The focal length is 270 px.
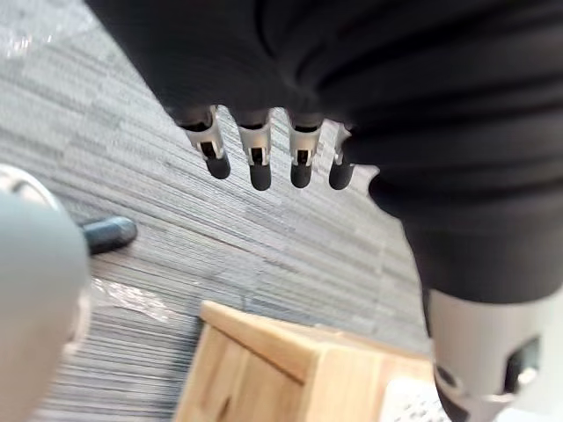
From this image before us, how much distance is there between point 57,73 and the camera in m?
0.508

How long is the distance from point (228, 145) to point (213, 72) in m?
0.645

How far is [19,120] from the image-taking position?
0.471m

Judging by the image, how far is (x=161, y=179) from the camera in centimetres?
58.7

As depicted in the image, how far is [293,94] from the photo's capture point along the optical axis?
0.072 m

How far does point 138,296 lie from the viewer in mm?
540

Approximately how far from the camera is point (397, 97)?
5.1 centimetres

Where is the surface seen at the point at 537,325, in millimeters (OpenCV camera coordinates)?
(76, 32, 82)

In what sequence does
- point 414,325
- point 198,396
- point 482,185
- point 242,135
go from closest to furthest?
1. point 482,185
2. point 242,135
3. point 198,396
4. point 414,325

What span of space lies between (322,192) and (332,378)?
63.4 cm

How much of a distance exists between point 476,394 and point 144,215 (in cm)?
59.7

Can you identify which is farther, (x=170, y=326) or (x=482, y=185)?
(x=170, y=326)

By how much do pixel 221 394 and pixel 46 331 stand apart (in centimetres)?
28.7

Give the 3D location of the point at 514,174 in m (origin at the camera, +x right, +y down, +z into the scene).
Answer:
(0.047, -0.010, 0.056)

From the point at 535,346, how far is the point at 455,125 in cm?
8.4

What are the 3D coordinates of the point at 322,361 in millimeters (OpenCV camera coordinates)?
(31, 135, 256)

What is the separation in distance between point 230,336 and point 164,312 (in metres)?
0.213

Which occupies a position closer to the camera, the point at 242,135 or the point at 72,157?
the point at 242,135

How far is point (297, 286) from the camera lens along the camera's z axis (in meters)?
0.749

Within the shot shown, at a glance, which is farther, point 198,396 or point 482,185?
point 198,396

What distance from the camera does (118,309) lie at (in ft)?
1.704

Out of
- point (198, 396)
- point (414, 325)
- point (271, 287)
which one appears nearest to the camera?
point (198, 396)

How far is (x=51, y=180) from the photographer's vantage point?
0.486 m
